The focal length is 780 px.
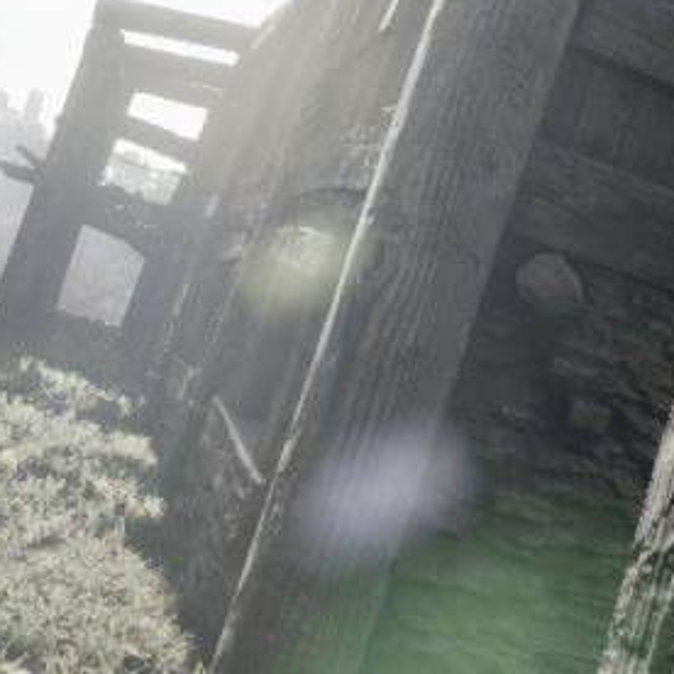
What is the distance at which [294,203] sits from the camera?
5.24 meters

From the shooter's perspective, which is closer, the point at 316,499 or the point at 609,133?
the point at 316,499

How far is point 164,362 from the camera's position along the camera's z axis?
752 cm

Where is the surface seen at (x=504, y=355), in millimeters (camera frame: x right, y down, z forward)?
(715, 80, 3322)

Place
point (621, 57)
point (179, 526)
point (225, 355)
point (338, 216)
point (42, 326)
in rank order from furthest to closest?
1. point (42, 326)
2. point (225, 355)
3. point (179, 526)
4. point (338, 216)
5. point (621, 57)

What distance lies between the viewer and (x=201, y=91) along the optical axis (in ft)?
53.7

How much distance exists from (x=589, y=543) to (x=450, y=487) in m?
0.75

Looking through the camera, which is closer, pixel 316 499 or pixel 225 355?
pixel 316 499

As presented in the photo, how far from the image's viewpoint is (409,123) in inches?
118

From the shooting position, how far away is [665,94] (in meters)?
3.48

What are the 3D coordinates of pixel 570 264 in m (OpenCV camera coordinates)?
(1.00, -0.30, 3.34)

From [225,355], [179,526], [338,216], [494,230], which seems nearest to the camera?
[494,230]

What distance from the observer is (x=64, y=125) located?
11.6m

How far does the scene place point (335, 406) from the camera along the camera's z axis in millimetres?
2851

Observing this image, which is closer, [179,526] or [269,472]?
[269,472]

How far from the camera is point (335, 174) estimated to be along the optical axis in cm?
409

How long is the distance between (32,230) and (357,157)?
9.23 m

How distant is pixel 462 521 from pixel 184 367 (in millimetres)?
3646

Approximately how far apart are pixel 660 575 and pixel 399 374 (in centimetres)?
173

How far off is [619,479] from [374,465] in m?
1.36

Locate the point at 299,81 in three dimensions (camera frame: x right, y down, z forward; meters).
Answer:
(-0.32, -2.17, 6.72)

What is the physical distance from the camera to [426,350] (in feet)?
9.31

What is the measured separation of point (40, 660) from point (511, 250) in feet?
8.21
